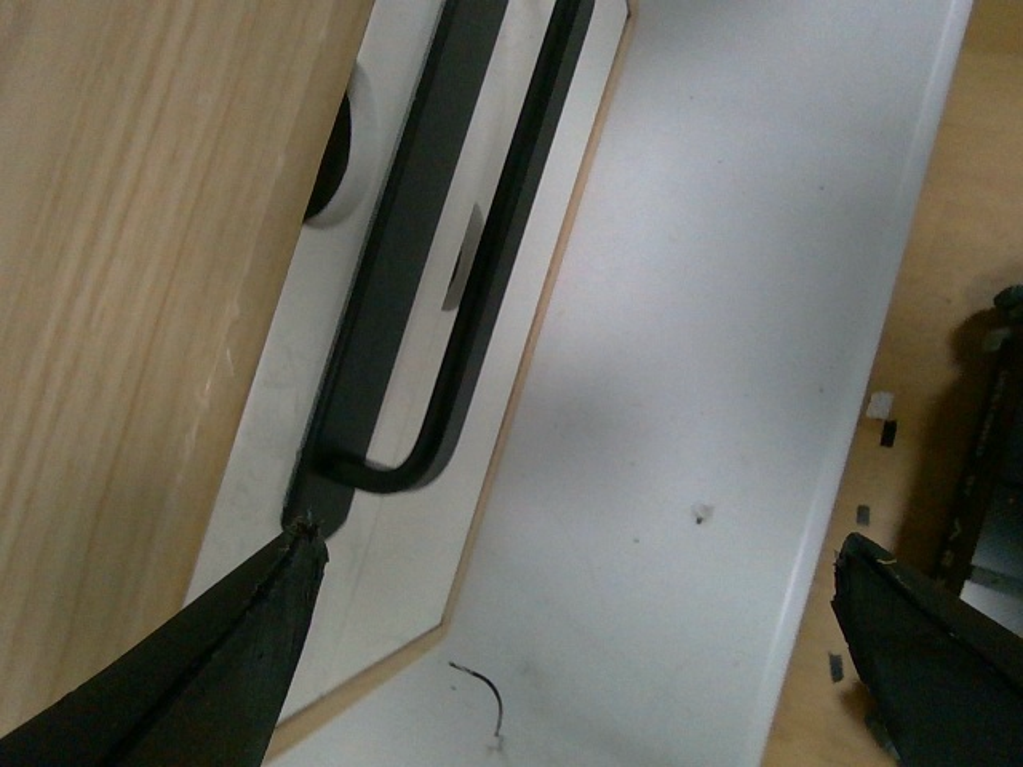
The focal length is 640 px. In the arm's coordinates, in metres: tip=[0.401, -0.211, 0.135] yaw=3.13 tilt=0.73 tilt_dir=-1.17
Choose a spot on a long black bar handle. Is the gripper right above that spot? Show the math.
Long black bar handle: pixel (435, 446)
Going straight down, the gripper lands at: (674, 496)
Gap right in the image ≈ -0.049 m
Gap up in the image ≈ 0.015 m
Image right, in the arm's axes = (cos(yaw), sin(yaw)) = (cos(3.13), sin(3.13)) = (-1.000, 0.012)
Image up, in the arm's axes = (-sin(yaw), cos(yaw)) = (-0.012, -1.000)
Move = gap right × image right + gap up × image up = -0.049 × (-1.000, 0.012) + 0.015 × (-0.012, -1.000) = (0.049, -0.016) m
Target = tip + move = (0.401, -0.211) + (0.049, -0.016) = (0.450, -0.227) m
Distance to move = √(0.049² + (-0.016)²) = 0.052 m
Lined up (within 0.02 m)? 0.052 ≥ 0.02, so no
